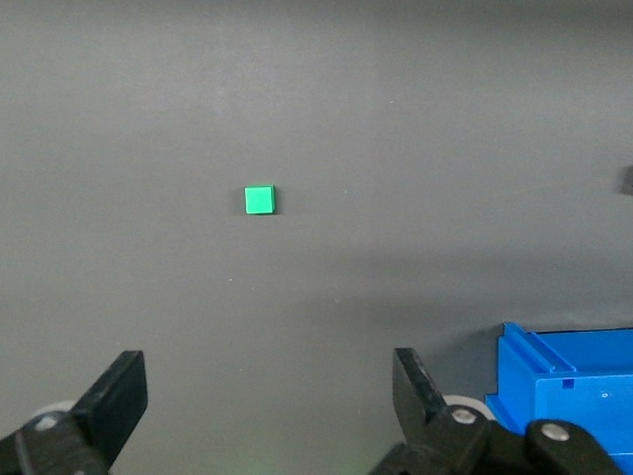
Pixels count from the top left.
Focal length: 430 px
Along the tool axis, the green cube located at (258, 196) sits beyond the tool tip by 41.1 cm.
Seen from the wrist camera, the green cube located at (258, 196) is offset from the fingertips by 4.3 cm left.
